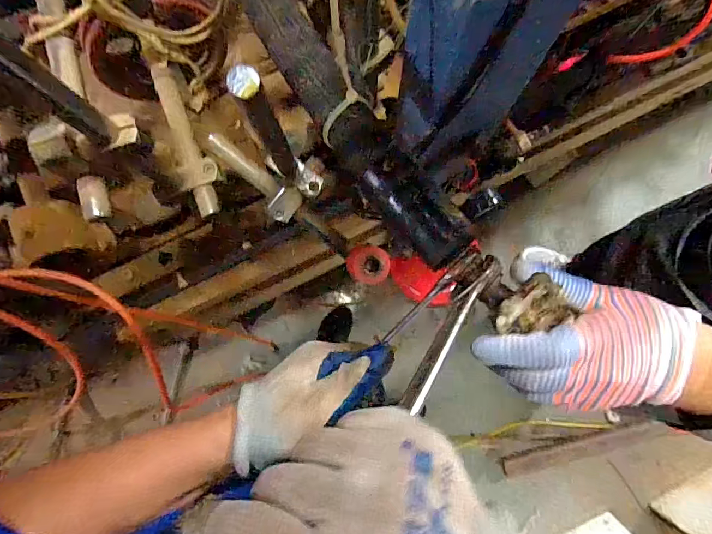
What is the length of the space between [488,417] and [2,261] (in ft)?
4.30

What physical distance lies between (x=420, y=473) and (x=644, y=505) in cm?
154.6

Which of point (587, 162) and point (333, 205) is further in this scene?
point (587, 162)

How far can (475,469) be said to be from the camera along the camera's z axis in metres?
1.29

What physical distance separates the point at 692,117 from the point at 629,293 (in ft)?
4.71

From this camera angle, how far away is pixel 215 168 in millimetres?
501

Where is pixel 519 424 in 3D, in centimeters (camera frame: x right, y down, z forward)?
(53.7, 51.7, 132.2)

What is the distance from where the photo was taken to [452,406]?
4.330 feet

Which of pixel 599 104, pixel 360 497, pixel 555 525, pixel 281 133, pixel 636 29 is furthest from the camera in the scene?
pixel 555 525

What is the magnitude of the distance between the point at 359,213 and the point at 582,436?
1226 millimetres

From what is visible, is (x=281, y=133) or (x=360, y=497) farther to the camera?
(x=281, y=133)

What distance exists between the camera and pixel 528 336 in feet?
0.79

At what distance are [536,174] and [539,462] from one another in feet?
3.12

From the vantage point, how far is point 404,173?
0.54 meters

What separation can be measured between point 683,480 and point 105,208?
1.61 metres

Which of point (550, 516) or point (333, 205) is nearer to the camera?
point (333, 205)

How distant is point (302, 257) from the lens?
982 mm

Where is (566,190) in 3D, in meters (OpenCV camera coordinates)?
(0.720, -0.264, 1.368)

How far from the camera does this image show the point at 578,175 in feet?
4.45

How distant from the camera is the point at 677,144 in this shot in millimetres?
1297

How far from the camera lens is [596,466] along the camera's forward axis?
1.28m

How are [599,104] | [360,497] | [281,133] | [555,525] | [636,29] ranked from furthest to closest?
[555,525] > [599,104] > [636,29] > [281,133] > [360,497]

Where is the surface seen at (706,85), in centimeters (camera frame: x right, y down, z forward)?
(108.0, -55.8, 121.3)
